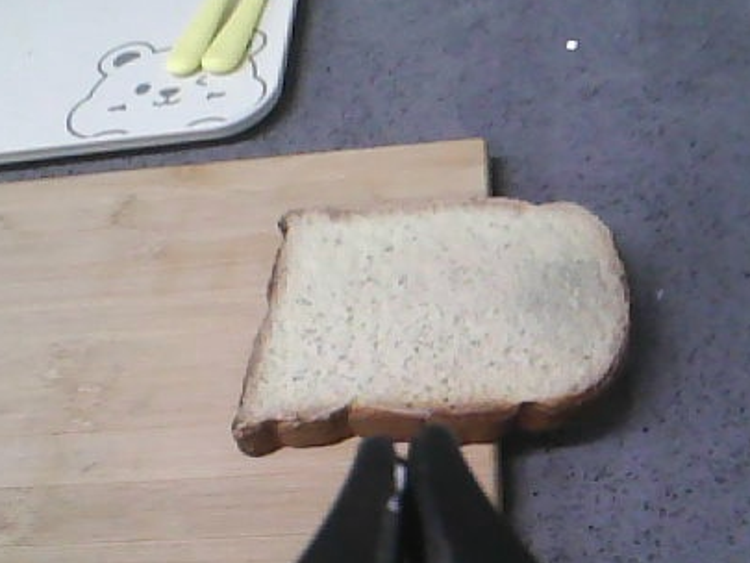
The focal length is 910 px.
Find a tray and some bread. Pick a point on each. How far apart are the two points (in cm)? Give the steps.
Tray: at (36, 62), depth: about 56.0 cm
Bread: at (475, 315), depth: about 33.0 cm
Offset in the image plane: about 28.5 cm
Depth offset = 56.0 - 33.0 = 23.0 cm
Total distance = sqrt(offset in the image plane^2 + depth offset^2) = sqrt(28.5^2 + 23.0^2) = 36.6 cm
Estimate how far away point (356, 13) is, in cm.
54.7
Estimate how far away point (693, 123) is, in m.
0.43
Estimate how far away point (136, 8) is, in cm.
58.9
